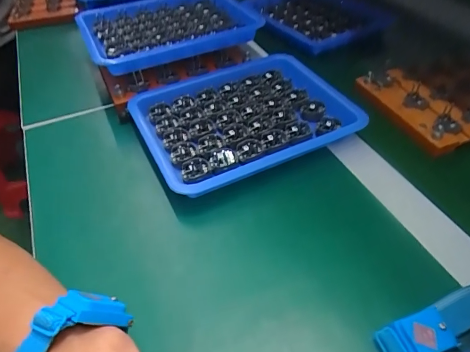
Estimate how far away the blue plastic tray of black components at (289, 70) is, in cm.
40.8
